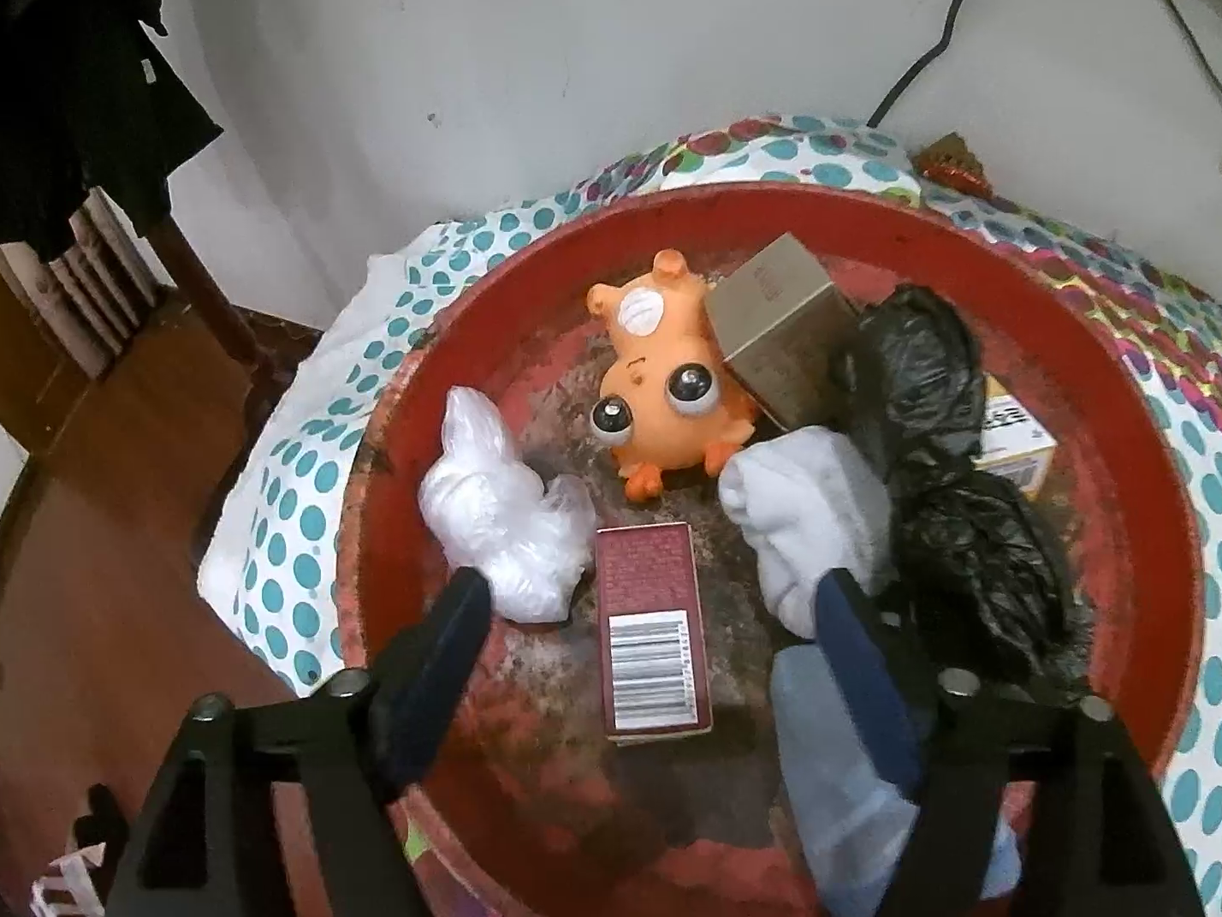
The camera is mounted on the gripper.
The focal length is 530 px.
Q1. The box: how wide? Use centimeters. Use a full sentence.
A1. The physical width of the box comes out to 2.9 centimetres.

